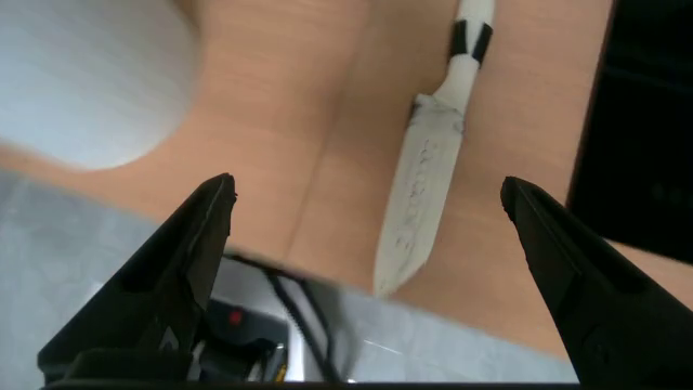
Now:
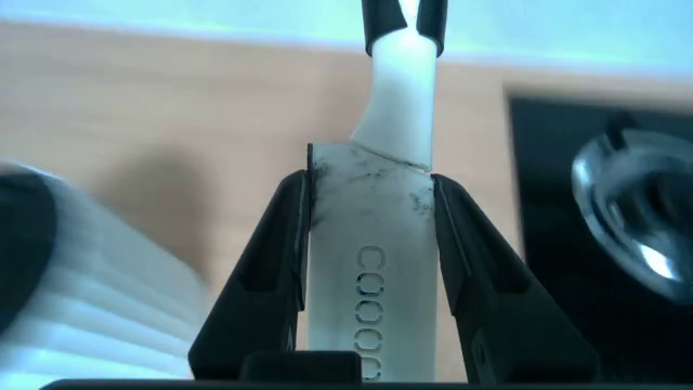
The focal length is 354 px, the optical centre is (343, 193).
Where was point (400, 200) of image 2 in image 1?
moved
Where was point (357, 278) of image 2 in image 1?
moved
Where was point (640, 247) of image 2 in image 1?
out of view
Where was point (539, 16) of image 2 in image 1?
out of view
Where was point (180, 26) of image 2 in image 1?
out of view
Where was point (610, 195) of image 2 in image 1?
out of view
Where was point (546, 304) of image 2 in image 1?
on the gripper
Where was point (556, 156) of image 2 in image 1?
out of view
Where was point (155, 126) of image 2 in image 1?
out of view
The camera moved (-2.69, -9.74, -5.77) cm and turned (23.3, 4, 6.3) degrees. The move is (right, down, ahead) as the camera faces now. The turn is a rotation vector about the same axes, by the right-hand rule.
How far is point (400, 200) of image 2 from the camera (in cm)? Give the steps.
Match in image 1: it moved, so can't triangulate
Depth by eye: about 12.0 cm
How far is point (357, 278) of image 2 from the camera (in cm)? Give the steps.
Match in image 1: it moved, so can't triangulate
Depth by eye: about 11.8 cm
